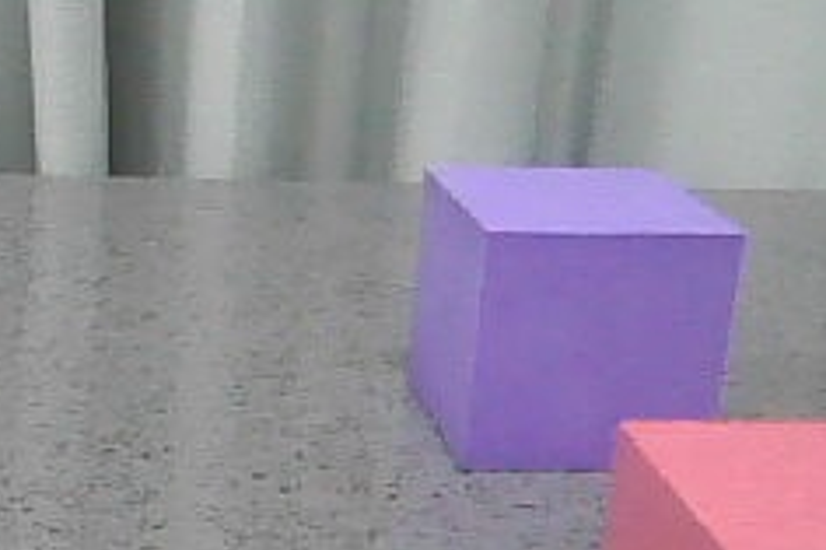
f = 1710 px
The distance from the camera to the purple cube is 0.395m.
Edge to edge, the purple cube spans 0.077m.
